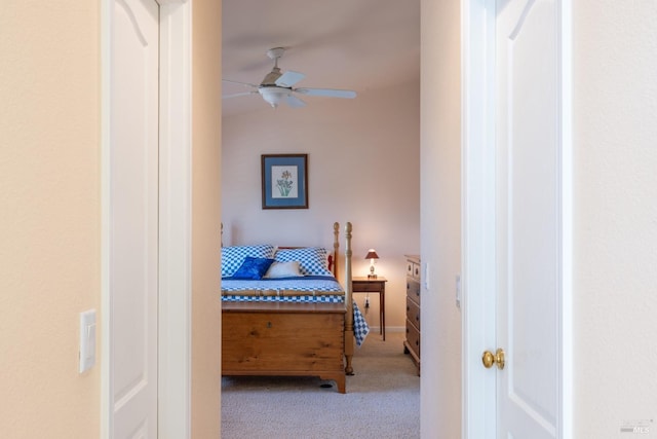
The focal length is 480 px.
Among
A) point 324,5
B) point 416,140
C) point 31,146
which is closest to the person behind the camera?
point 31,146

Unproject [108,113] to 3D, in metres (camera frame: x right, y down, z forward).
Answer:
(-0.44, -0.21, 0.97)

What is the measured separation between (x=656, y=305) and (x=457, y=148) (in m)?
1.03

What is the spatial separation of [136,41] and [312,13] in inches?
96.5

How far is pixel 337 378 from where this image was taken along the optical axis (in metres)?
3.84

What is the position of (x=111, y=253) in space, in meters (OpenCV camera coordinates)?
(-0.45, 0.07, 1.00)

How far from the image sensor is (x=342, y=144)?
20.5ft

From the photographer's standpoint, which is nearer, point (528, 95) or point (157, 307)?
point (528, 95)

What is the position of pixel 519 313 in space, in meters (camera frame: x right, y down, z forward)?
(0.49, 0.24, 1.25)

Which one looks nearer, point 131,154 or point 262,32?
point 131,154

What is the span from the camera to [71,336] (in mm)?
846

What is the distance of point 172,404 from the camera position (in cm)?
152

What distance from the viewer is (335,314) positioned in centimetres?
382

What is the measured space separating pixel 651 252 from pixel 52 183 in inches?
35.0

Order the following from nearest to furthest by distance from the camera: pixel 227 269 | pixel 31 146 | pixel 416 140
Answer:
pixel 31 146 → pixel 227 269 → pixel 416 140

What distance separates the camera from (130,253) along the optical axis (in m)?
1.29

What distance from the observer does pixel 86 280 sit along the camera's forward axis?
905 millimetres

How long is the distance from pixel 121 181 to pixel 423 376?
1598 mm

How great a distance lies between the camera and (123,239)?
123 centimetres

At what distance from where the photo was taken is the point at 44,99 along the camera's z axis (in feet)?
2.50

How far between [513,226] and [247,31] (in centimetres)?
297

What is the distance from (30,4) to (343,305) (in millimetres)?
3512
